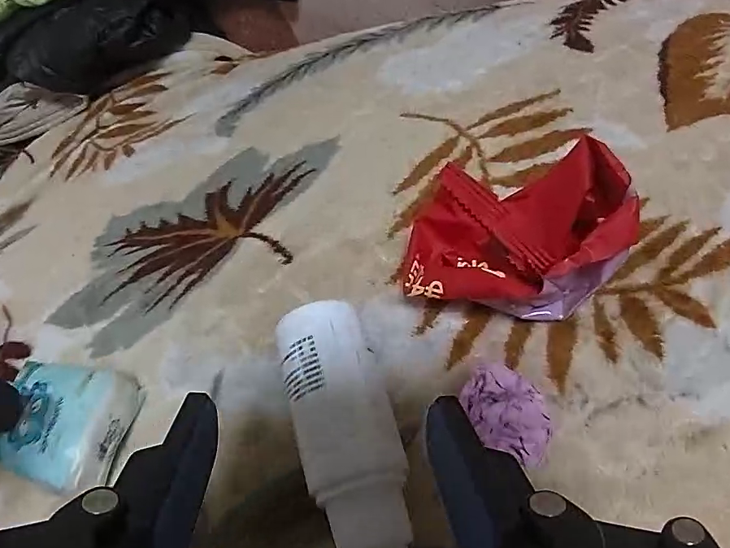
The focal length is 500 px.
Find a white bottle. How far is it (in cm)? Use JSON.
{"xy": [345, 429], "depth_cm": 13.1}
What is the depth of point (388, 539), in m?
0.12
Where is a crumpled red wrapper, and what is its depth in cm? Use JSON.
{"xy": [524, 233], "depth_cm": 14.7}
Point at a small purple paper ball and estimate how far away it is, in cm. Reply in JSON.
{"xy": [506, 412], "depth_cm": 12.2}
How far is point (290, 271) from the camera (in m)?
0.20
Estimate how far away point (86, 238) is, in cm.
29.8
